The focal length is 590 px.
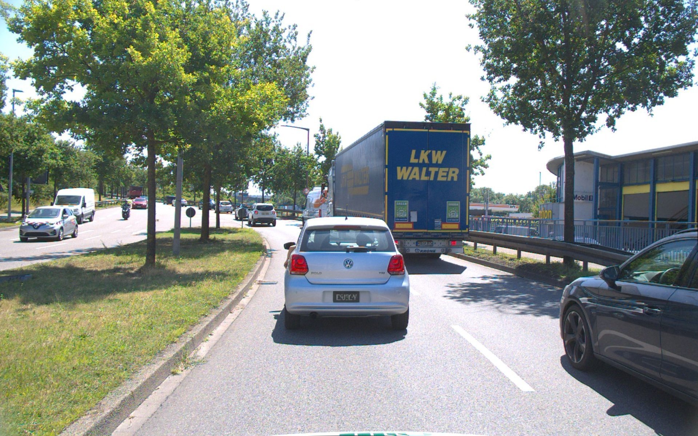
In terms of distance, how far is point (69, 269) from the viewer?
13832 millimetres

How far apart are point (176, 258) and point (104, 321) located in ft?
35.8

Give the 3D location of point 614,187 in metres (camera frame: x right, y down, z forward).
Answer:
(16.68, -1.63, 37.68)

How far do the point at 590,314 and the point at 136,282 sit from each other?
892 cm

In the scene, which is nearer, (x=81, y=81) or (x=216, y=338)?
(x=216, y=338)

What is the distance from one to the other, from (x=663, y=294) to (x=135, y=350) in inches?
186

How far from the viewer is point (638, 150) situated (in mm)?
34456

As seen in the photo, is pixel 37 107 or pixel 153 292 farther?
pixel 37 107

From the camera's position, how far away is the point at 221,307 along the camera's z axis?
860 centimetres

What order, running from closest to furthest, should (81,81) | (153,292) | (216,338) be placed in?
1. (216,338)
2. (153,292)
3. (81,81)

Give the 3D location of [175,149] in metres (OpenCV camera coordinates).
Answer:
(-4.83, -1.67, 15.79)

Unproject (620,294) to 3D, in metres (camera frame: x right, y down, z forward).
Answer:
(2.34, 0.67, 5.18)

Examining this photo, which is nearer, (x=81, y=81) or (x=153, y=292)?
(x=153, y=292)

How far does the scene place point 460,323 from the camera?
828cm

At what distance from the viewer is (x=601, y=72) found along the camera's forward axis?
1336cm

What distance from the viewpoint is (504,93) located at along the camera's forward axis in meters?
17.4

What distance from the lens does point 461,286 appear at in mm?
12674

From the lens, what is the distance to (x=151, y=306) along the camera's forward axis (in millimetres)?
8253

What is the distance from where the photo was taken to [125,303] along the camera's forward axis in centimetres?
878

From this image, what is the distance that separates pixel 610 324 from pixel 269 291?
24.5 ft

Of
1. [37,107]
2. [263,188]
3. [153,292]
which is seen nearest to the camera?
[153,292]

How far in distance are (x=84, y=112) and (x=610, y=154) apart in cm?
3336

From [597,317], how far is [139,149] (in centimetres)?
1237
